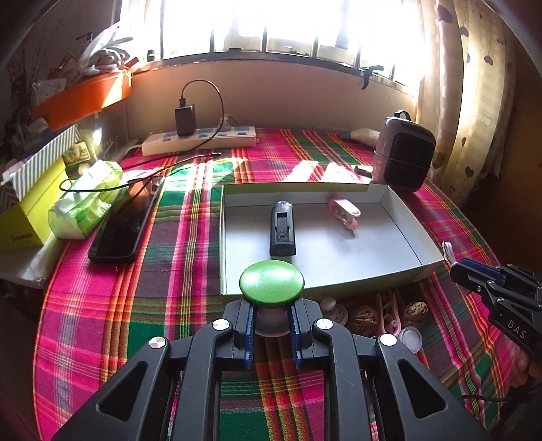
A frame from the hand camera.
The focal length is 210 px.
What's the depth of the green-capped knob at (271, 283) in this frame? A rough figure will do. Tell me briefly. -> The depth of the green-capped knob at (271, 283) is 10 cm.
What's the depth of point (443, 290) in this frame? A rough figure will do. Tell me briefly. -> The depth of point (443, 290) is 19 cm.
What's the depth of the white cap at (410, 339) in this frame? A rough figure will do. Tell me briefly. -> The depth of the white cap at (410, 339) is 13 cm.
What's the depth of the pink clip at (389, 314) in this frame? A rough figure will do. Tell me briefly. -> The depth of the pink clip at (389, 314) is 16 cm.
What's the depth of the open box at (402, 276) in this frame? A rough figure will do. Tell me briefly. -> The depth of the open box at (402, 276) is 17 cm.
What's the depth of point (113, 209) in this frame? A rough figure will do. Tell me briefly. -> The depth of point (113, 209) is 24 cm.
